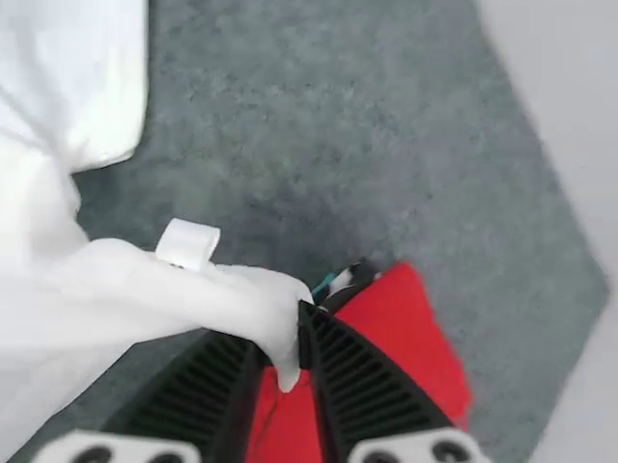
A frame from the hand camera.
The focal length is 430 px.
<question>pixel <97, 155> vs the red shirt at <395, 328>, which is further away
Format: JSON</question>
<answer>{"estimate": "red shirt at <395, 328>"}</answer>
